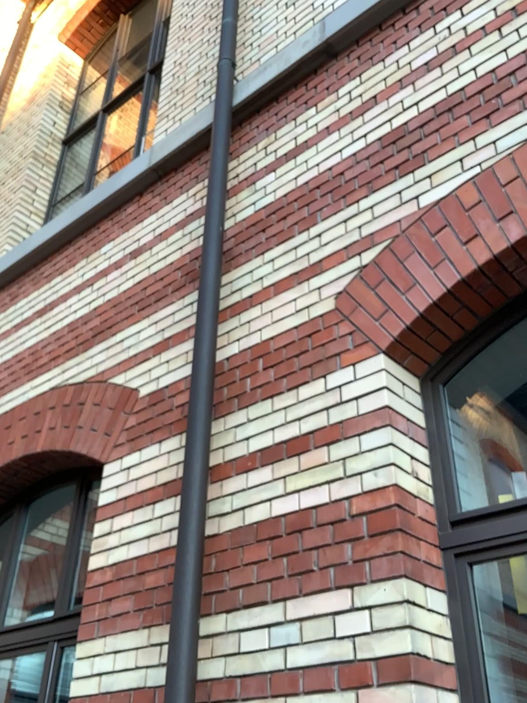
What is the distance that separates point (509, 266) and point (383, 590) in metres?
1.14

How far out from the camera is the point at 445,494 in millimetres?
2437

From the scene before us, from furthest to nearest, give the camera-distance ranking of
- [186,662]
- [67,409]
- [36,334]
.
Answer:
[36,334] → [67,409] → [186,662]

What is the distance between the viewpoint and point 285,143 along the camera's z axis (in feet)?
11.7

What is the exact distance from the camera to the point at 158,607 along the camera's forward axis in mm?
2762

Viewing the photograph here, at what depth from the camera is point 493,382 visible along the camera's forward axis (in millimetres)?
3036

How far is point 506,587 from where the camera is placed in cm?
244

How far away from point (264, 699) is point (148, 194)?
9.62 ft

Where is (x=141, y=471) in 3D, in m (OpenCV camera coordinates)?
(-0.53, 0.52, 3.21)

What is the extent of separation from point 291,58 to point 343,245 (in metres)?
1.33

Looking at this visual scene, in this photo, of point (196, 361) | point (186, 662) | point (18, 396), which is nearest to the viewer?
point (186, 662)

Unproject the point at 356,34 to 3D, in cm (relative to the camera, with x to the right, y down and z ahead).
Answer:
(46, -157, 358)

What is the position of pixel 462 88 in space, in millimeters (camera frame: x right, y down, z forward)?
(791, -1043, 2883)

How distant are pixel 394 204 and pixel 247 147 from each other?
116 cm

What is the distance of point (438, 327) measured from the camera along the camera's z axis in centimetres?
262

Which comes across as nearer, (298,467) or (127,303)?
(298,467)

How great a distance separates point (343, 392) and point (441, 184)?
0.87 m

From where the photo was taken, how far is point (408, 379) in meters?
2.64

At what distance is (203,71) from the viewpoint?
4.75 metres

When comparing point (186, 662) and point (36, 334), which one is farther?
point (36, 334)

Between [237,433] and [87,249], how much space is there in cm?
220

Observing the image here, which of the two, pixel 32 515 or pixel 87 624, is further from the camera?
pixel 32 515

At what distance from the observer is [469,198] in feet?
8.57
